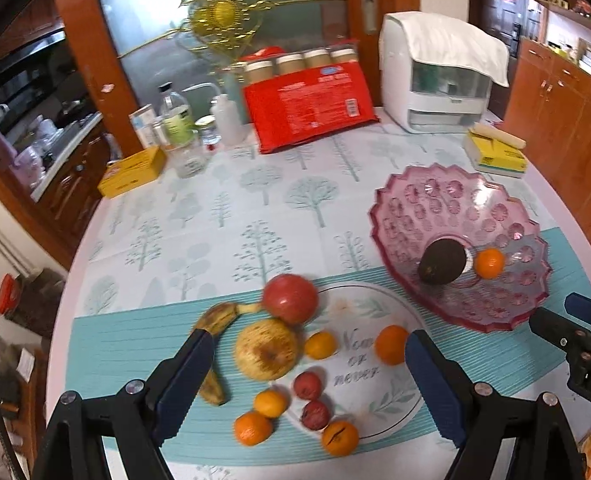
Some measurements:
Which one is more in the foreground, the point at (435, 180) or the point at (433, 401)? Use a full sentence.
Of the point at (435, 180) and the point at (433, 401), the lower depth value goes to the point at (433, 401).
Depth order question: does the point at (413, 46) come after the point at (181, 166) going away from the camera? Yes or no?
No.
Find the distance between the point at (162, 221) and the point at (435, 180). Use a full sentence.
The point at (435, 180) lies at a distance from the point at (162, 221) of about 502 millimeters.
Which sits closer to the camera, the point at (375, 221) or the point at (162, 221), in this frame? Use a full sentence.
Of the point at (375, 221) and the point at (162, 221), nearest the camera position is the point at (375, 221).
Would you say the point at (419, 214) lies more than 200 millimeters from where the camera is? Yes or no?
Yes.
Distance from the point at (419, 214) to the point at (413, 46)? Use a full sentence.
The segment joining the point at (413, 46) and the point at (419, 214) has a length of 331 millimeters.
